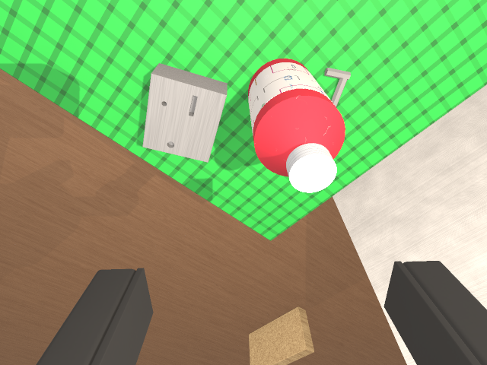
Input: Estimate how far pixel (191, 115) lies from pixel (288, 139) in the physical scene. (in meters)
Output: About 0.121 m
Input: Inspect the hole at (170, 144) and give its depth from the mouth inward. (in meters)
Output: About 0.006 m
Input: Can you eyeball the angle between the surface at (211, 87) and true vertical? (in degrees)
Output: About 1 degree
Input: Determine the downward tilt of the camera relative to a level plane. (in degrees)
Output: About 53 degrees
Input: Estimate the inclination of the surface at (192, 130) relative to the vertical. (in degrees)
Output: About 90 degrees
